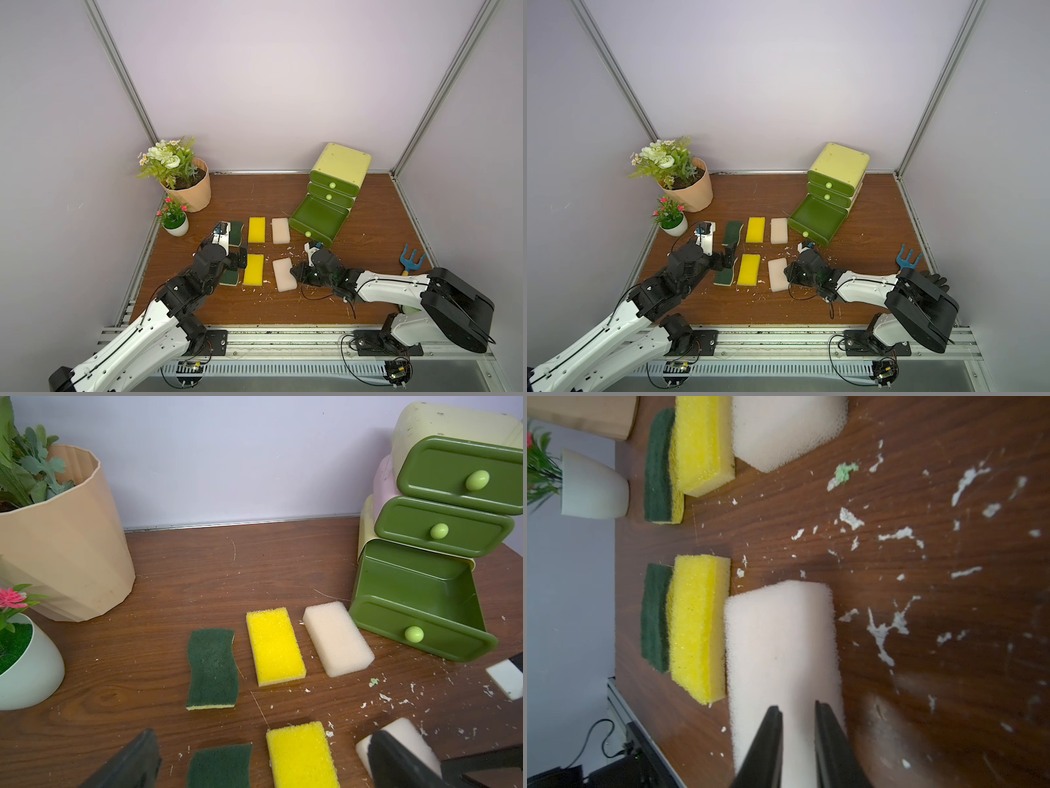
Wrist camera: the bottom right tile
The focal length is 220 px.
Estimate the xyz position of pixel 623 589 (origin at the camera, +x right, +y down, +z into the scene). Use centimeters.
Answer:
(-34.4, -0.5, 45.5)

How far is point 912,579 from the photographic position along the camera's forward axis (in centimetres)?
10.5

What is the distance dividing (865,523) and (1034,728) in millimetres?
102

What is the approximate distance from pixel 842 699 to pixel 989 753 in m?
0.061

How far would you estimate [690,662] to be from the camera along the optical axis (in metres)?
0.197

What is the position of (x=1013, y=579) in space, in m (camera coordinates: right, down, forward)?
(0.085, -0.004, 0.082)

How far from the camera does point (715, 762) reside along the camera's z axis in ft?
0.675

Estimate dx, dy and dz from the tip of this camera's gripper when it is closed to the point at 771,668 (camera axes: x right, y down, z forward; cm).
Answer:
(-0.9, -1.5, 1.4)

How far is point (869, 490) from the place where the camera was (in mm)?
122

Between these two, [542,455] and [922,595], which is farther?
[542,455]

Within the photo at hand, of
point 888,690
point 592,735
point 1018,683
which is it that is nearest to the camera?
point 1018,683

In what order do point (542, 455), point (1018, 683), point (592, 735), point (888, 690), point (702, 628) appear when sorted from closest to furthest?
point (1018, 683) < point (888, 690) < point (702, 628) < point (542, 455) < point (592, 735)

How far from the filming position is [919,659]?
10.1cm

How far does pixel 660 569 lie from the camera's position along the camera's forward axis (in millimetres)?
260

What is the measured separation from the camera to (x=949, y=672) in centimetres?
9.3

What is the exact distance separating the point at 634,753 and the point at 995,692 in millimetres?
449

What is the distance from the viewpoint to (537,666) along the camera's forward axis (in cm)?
46.3

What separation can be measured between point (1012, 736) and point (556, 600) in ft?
2.329

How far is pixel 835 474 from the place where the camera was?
0.451 ft

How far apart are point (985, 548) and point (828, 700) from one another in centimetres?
9.3

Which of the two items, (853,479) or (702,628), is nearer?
(853,479)

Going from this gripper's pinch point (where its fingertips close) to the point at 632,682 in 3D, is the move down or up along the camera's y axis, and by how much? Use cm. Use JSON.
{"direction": "down", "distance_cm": 10.1}

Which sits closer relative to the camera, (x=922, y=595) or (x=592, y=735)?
(x=922, y=595)

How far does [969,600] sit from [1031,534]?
1.15 inches

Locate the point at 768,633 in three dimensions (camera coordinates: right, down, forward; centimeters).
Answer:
(-1.0, 2.0, 11.3)

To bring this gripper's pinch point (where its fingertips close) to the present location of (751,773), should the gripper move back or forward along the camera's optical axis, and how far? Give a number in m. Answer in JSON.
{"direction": "back", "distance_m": 0.036}

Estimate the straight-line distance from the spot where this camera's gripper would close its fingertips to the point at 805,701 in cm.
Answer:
1.0
